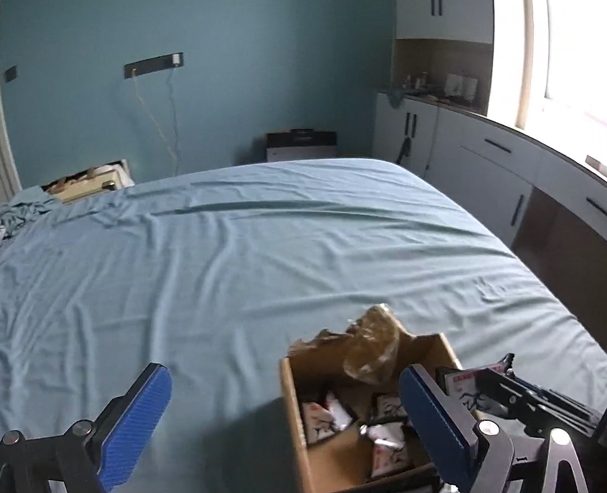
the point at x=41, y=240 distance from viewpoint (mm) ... 522
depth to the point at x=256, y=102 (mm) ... 1472
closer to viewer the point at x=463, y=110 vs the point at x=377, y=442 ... point at x=377, y=442
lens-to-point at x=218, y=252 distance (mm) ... 494
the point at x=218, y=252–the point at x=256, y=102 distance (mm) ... 1282
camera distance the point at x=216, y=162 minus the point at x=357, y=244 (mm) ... 1028
